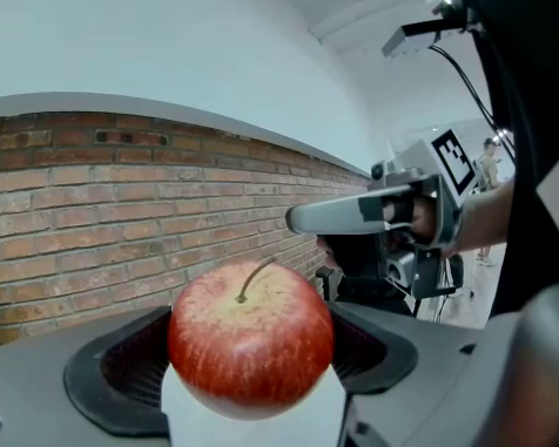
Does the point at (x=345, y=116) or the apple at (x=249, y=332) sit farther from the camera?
The point at (x=345, y=116).
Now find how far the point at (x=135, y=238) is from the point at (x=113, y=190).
15.3cm.
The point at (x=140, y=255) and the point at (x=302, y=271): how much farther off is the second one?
66.2cm.
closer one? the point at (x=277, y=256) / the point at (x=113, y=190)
The point at (x=113, y=190).
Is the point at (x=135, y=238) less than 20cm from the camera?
No.
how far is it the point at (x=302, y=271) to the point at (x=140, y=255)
87.9cm.
